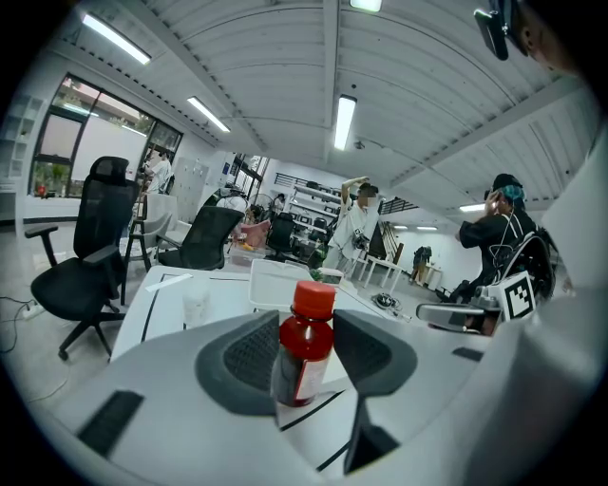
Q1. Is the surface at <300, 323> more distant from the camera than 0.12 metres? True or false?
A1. false

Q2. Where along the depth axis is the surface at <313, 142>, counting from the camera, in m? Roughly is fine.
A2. 2.83 metres

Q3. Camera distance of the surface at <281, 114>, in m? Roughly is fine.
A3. 2.10 metres

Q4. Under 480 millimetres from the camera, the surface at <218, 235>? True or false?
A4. false

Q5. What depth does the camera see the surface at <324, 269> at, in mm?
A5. 673 millimetres

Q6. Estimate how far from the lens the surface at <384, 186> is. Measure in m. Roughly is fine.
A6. 3.45 metres

